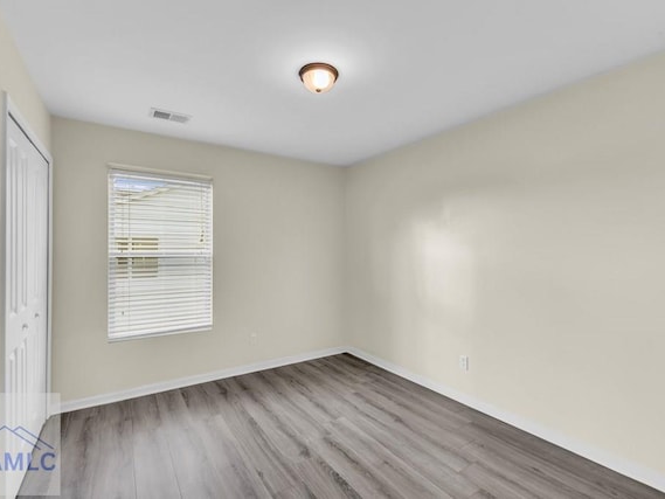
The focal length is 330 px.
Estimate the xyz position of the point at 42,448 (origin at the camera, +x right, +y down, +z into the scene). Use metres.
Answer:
(-2.15, 1.47, 2.41)

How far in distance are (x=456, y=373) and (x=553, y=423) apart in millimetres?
845

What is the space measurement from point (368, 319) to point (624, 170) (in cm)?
295

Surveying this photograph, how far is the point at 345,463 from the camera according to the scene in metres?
2.25

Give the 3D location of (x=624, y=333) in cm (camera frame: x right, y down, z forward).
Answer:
(190, 55, 216)

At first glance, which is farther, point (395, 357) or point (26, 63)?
point (395, 357)

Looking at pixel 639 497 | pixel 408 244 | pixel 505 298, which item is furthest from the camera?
pixel 408 244

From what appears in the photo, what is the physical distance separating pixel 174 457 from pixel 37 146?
7.88 ft

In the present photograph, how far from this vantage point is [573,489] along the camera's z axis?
6.59 feet

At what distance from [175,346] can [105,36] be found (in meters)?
2.73

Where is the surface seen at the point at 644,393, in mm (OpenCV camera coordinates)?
(1947, 897, 2074)

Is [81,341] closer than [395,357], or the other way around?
[81,341]

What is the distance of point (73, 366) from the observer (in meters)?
2.90

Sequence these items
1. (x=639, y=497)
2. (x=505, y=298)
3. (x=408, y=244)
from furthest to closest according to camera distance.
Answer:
(x=408, y=244), (x=505, y=298), (x=639, y=497)

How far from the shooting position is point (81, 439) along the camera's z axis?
246 cm

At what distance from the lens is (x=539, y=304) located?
2.58 m

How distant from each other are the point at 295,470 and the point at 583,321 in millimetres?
2239

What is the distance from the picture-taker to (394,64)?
7.09 feet

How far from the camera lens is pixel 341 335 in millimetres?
4682

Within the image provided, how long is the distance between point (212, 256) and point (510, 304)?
2980mm

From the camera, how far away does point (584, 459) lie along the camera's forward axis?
229 cm

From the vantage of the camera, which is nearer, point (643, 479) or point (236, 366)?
point (643, 479)

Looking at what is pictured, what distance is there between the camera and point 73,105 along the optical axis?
2.66 metres
